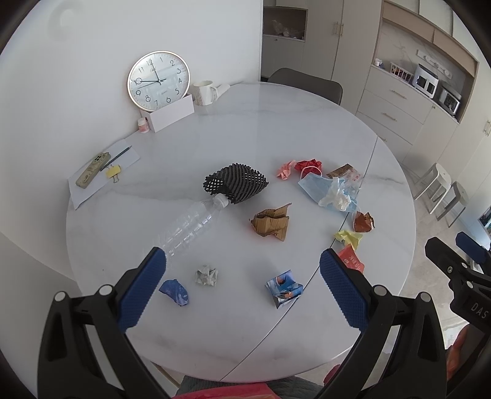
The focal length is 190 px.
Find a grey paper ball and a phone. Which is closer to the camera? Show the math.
Grey paper ball: pixel (206, 275), depth: about 31.5 cm
Phone: pixel (92, 170), depth: about 50.3 cm
Comparison: 31.5 < 50.3
Closer: grey paper ball
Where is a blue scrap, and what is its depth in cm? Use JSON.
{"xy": [175, 291], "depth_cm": 28.7}
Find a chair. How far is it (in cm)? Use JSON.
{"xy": [305, 83], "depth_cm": 88.9}
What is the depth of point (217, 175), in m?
0.386
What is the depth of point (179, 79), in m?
0.608
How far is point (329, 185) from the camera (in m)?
0.406
